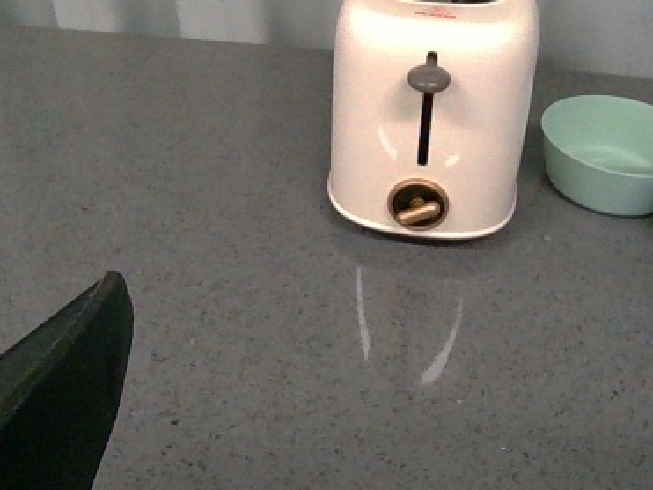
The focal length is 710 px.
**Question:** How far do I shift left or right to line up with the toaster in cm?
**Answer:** right 4.3

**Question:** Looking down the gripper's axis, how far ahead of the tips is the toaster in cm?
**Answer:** 28.4

